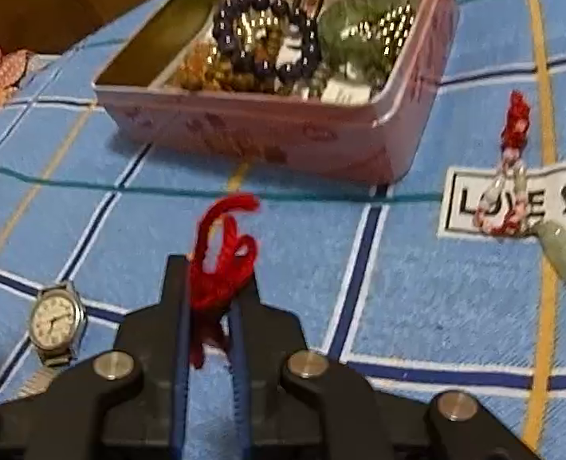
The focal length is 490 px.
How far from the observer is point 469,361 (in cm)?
16.4

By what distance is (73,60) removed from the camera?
0.40 metres

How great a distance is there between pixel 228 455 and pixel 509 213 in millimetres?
143

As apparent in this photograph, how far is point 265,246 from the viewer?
0.747 ft

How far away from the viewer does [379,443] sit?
6.9cm

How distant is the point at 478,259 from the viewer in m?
0.19

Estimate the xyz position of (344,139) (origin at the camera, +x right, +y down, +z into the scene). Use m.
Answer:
(0.027, -0.038, 0.210)

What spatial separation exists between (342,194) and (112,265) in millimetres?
125

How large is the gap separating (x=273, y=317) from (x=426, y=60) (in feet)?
0.57

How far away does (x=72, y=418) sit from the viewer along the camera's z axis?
2.68 inches

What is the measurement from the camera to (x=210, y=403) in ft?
0.61

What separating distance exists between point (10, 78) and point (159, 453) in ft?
4.24

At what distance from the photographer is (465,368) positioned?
6.42 inches

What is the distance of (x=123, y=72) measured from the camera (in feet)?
1.01

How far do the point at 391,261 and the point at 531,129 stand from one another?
93 millimetres

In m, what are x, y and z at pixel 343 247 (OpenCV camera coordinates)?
(0.026, 0.008, 0.214)

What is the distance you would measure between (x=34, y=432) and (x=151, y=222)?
20.6 cm

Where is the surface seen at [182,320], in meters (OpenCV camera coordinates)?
(-0.020, 0.019, 0.096)

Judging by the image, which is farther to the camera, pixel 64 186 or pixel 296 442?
pixel 64 186

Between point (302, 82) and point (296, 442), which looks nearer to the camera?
point (296, 442)

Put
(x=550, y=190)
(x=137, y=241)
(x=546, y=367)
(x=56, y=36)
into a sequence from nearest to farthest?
(x=546, y=367), (x=550, y=190), (x=137, y=241), (x=56, y=36)

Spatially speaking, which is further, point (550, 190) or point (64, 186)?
point (64, 186)

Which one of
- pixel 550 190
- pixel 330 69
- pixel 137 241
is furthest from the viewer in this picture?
pixel 330 69
